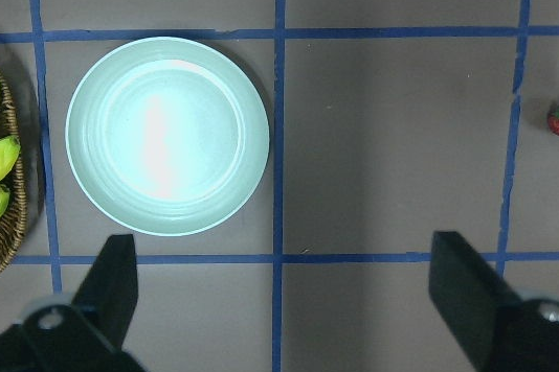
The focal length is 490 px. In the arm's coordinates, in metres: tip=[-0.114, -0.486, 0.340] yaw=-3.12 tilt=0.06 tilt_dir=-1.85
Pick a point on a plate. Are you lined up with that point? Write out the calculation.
Plate: at (168, 130)
Where the gripper would land: (261, 114)
Error right in the image ≈ -0.094 m
Error up in the image ≈ -0.016 m
Image right, in the arm's axes = (cos(yaw), sin(yaw)) = (cos(-3.12), sin(-3.12)) = (-1.000, -0.022)
Image up, in the arm's axes = (-sin(yaw), cos(yaw)) = (0.022, -1.000)
Move = error right × image right + error up × image up = -0.094 × (-1.000, -0.022) + (-0.016) × (0.022, -1.000) = (0.094, 0.018) m
New position = tip + move = (-0.114, -0.486) + (0.094, 0.018) = (-0.020, -0.468) m
Distance to move = √(0.094² + 0.018²) = 0.096 m
Lined up (within 0.02 m)? 0.096 ≥ 0.02, so no
